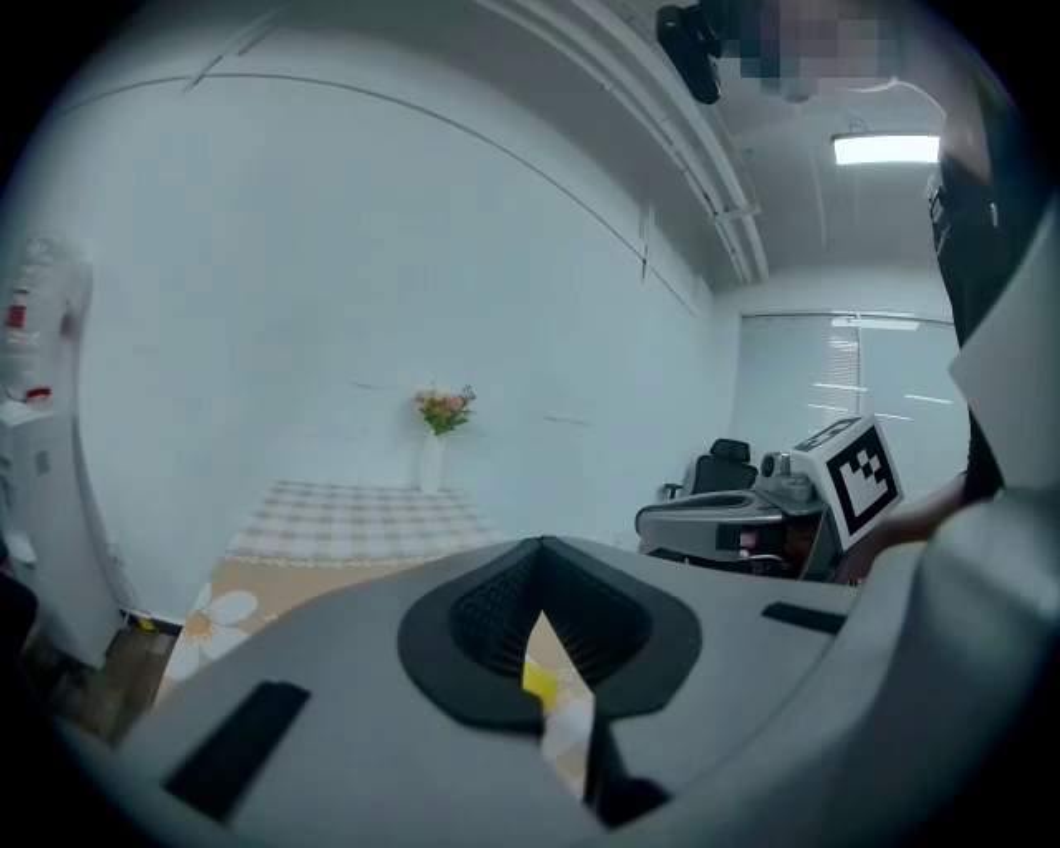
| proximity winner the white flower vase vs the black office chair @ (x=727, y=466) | the white flower vase |
